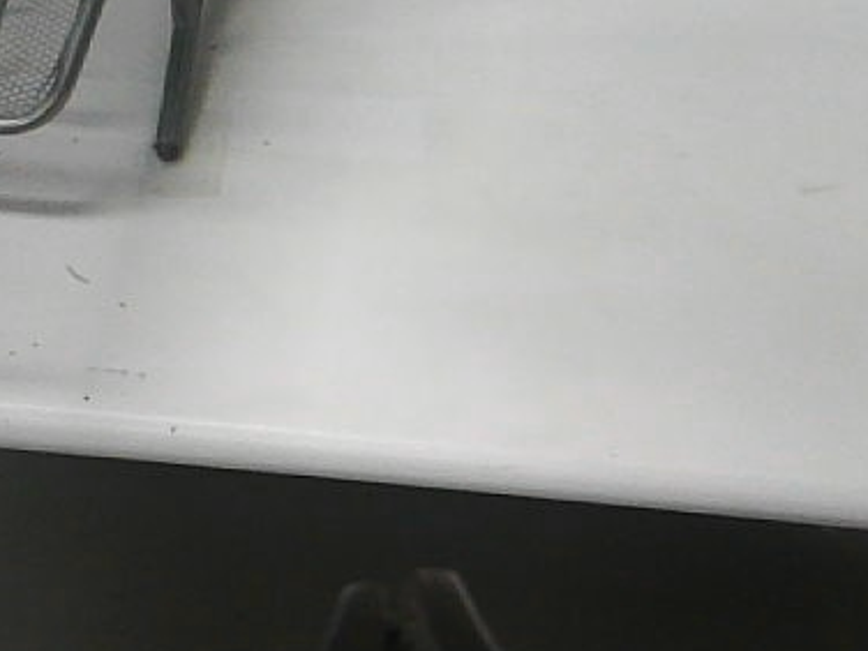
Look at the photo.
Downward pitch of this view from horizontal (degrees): 61
